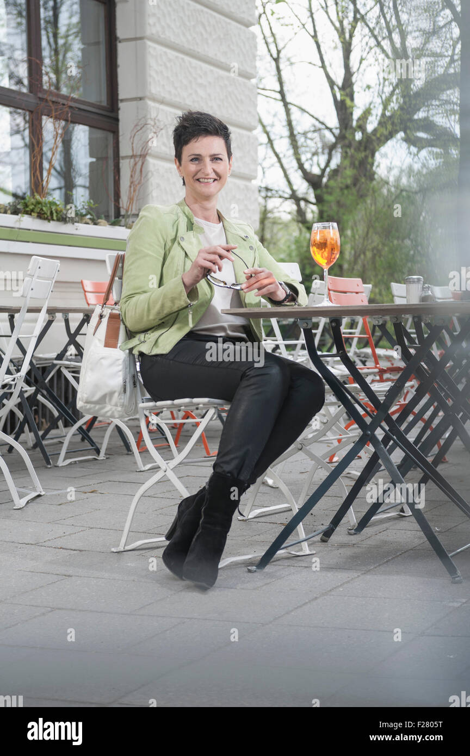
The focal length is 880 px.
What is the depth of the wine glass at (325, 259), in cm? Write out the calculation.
Edge pixels: (324, 222), (324, 306)
Real size ≈ 29.2 cm
Size in pixels = 306 - 222 = 84 px
Distance from the camera = focal length × real size / size in pixels = 880 × 29.2 / 84 = 305.9 cm
